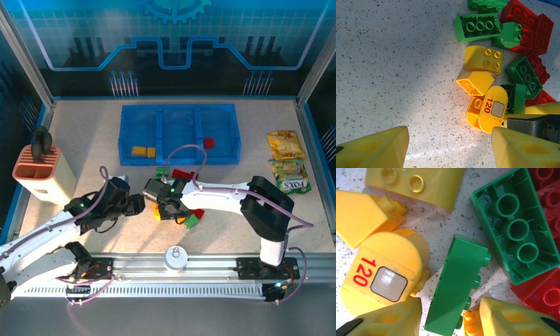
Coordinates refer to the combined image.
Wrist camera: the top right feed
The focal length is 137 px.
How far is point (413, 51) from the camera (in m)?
0.173
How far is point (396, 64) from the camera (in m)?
0.165
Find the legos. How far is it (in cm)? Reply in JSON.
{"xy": [483, 63], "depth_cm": 18.6}
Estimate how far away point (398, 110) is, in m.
0.163
